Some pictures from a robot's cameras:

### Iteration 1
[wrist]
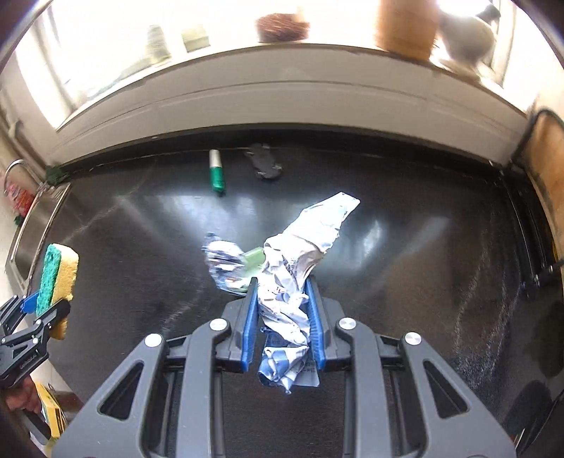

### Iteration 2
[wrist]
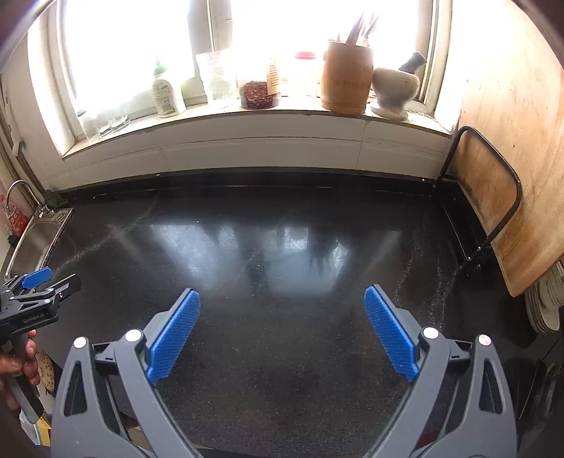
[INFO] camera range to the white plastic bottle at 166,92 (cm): 33.7
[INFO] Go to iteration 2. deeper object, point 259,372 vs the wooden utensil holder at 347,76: wooden utensil holder at 347,76
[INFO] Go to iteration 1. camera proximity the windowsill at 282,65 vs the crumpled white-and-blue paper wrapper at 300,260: crumpled white-and-blue paper wrapper
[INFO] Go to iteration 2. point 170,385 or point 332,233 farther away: point 332,233
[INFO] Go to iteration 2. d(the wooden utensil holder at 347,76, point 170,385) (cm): 57.2
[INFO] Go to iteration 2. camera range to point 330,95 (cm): 33.2
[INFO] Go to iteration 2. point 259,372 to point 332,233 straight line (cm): 27.0
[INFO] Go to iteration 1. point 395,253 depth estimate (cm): 23.3
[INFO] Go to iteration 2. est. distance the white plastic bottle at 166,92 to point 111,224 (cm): 34.9
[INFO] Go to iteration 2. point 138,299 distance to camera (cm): 31.2
